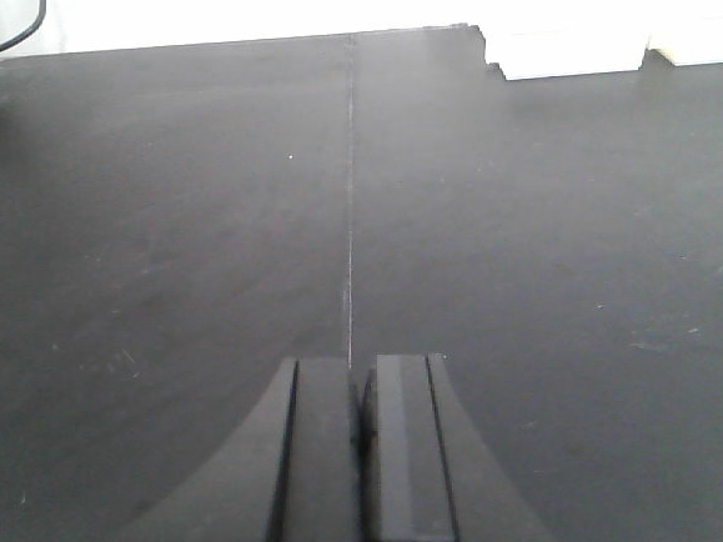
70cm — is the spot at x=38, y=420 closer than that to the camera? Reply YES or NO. YES
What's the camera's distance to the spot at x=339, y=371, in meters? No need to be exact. roughly 0.11m
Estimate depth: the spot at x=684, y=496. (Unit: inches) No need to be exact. roughly 10in
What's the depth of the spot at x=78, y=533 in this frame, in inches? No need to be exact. roughly 10in
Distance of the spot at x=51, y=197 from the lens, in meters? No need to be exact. roughly 0.47m
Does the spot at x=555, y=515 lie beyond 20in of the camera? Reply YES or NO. NO
